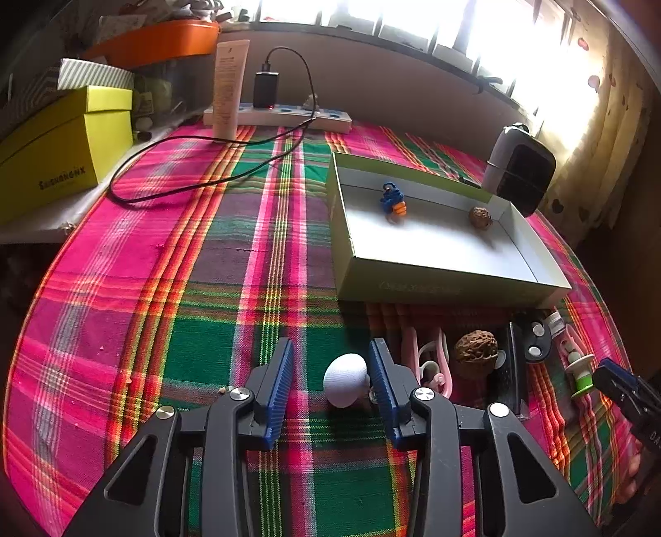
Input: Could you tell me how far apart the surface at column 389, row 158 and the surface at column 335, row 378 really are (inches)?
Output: That's roughly 13.2 inches.
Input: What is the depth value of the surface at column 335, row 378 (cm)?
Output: Maybe 10.4 centimeters.
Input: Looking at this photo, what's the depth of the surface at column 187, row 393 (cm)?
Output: I'd estimate 10.1 centimeters.
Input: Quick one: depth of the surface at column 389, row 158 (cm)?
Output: 33.9 centimeters or so.
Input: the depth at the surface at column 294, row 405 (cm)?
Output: Close to 11.0 centimeters.
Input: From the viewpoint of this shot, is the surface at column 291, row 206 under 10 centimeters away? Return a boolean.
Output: false
